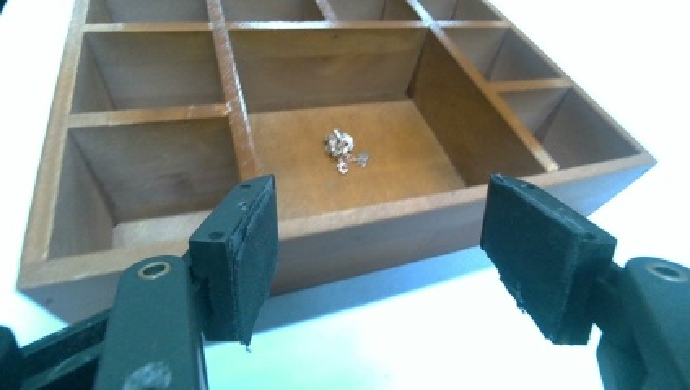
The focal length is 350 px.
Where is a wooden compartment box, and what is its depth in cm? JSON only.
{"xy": [209, 86], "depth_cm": 20.0}
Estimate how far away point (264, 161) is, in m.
0.193
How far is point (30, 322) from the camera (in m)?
0.132
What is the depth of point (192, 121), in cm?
13.9
